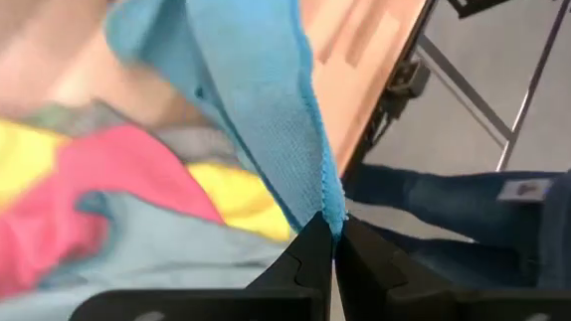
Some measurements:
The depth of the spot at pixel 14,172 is 27.5cm.
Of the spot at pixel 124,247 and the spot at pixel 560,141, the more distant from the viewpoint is the spot at pixel 560,141.
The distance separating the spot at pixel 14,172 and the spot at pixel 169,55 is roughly 17.2cm.
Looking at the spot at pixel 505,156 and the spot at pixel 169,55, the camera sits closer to the spot at pixel 169,55.
